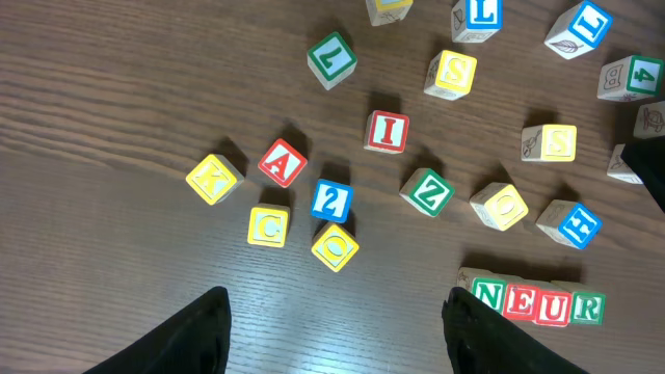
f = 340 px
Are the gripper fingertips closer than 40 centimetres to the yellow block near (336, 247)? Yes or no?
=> yes
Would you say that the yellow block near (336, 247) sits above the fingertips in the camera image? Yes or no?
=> yes
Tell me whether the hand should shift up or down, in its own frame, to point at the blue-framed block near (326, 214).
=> down
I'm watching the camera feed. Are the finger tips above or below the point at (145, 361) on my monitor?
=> above
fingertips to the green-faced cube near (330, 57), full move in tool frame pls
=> 0.3 centimetres to the left, 4.7 centimetres up, 21.4 centimetres forward
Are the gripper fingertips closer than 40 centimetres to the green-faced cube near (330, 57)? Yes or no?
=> yes
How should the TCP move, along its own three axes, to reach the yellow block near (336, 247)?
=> 0.2 centimetres to the right, 9.3 centimetres down, 15.5 centimetres forward
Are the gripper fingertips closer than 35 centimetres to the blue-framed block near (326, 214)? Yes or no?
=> yes
